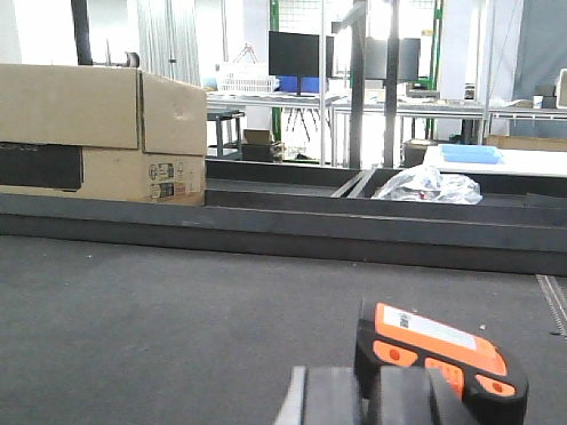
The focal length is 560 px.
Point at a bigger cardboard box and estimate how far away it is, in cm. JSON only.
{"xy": [89, 131], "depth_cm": 97.4}
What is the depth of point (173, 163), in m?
1.096
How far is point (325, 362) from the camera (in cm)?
63.7
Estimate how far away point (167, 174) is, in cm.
108.0
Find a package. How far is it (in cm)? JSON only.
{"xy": [420, 183], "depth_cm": 168.5}
